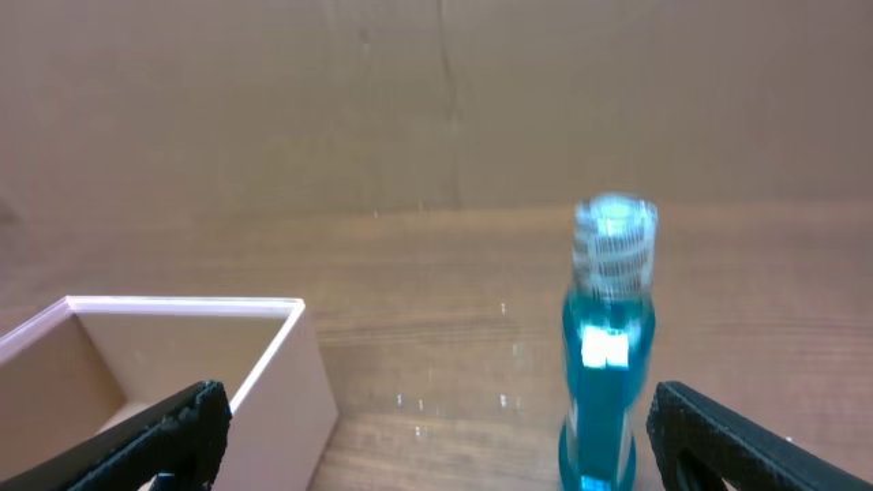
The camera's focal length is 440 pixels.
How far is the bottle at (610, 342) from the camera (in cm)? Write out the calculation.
Physical size ≈ 3.5 cm
Opposite edges: (565, 341), (651, 344)
Size in pixels = √((651 - 565)² + (344 - 341)²) = 86 px
Depth = focal length · physical size / size in pixels = 440 · 3.5 / 86 = 17.9 cm
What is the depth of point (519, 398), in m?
0.318
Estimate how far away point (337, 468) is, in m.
0.284
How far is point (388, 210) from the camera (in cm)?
65.5
